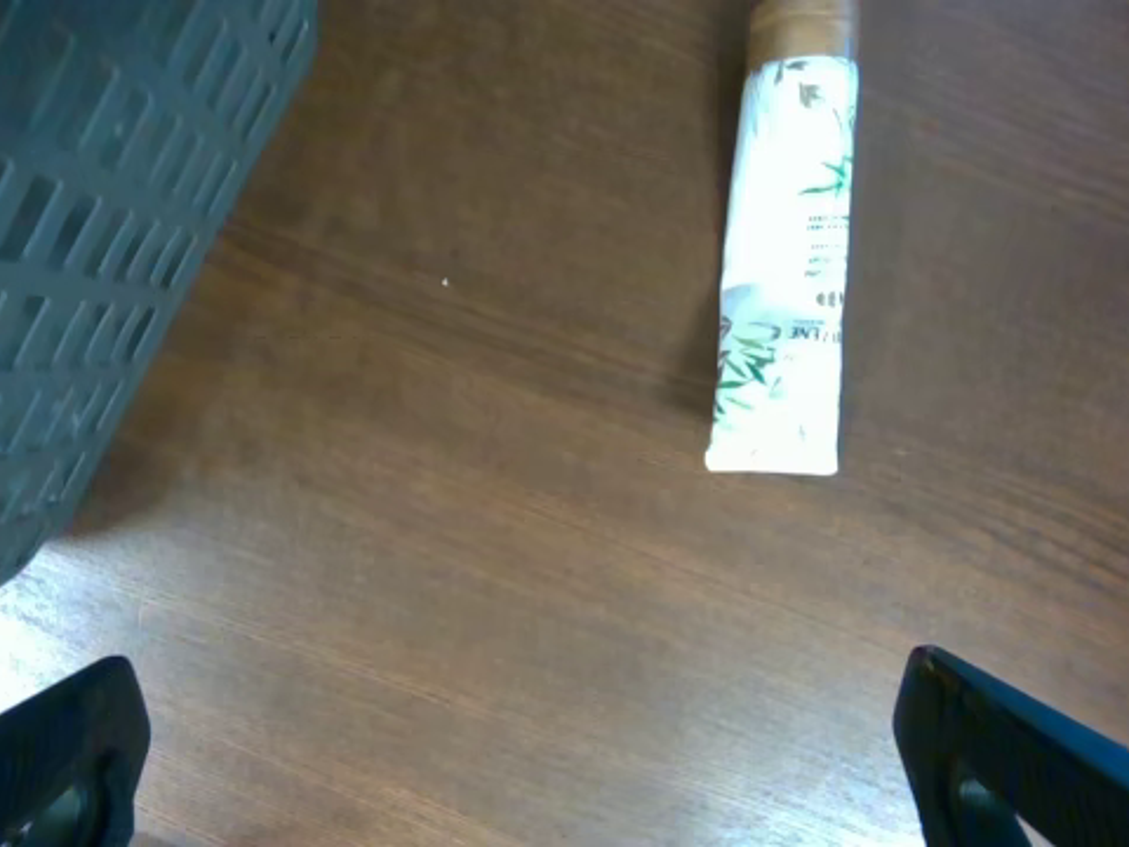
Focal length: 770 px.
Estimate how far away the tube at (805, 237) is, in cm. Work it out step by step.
True size: about 5.1 cm
Endpoints: (728, 232), (848, 240)
Apparent size = sqrt((848 - 728)^2 + (240 - 232)^2) = 120 px
Distance from the camera = focal length * true size / apparent size = 770 * 5.1 / 120 = 32.7 cm
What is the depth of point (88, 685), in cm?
8.6
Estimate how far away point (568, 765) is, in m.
0.388
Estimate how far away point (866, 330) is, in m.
0.375
